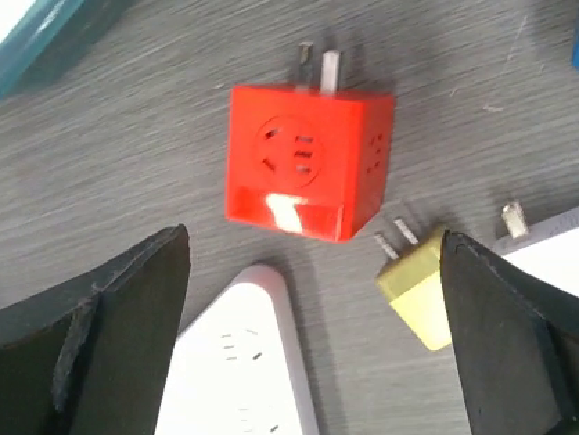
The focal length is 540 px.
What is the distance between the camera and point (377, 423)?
0.308 metres

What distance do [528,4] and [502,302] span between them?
7.11 inches

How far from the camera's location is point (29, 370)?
0.074 metres

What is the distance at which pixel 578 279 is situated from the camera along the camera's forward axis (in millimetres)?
218

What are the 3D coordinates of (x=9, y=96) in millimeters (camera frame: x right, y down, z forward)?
(-183, -79, 357)

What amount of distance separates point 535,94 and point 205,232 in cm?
19.2

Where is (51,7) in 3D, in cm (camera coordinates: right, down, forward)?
(-9.8, -8.7, 22.2)

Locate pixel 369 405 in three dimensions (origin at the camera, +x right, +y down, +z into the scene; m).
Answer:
(0.045, 0.104, 0.307)

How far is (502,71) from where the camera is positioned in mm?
235

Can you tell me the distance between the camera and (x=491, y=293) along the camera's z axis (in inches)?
4.00

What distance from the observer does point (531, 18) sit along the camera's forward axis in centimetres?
22.5

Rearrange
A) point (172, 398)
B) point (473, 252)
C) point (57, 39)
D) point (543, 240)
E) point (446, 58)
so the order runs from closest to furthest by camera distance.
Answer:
point (473, 252) → point (543, 240) → point (446, 58) → point (57, 39) → point (172, 398)

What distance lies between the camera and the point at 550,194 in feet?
0.790

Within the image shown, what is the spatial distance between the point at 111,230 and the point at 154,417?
0.788ft

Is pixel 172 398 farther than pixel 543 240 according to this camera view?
Yes

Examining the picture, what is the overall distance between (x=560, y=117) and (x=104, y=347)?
0.213 meters

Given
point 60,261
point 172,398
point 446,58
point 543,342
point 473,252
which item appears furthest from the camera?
point 60,261

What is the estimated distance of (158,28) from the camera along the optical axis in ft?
0.986

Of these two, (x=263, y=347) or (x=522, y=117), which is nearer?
(x=522, y=117)

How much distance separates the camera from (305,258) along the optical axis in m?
0.300

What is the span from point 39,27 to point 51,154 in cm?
14.2

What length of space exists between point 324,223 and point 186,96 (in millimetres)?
128

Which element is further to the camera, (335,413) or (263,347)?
(335,413)
